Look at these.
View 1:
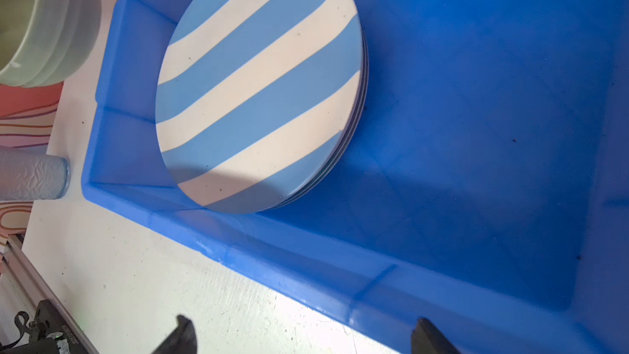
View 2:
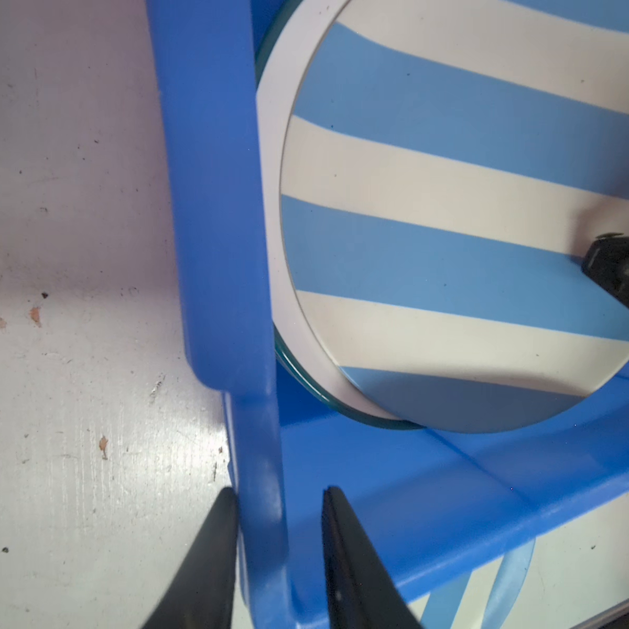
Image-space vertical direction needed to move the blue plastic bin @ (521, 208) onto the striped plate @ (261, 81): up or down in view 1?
up

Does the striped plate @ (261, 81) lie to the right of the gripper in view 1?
no

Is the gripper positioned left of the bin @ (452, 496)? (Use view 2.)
yes

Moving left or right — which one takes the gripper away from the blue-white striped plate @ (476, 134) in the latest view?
left

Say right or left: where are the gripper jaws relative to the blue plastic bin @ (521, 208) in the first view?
left

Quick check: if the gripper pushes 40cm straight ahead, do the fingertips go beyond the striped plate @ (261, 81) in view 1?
yes

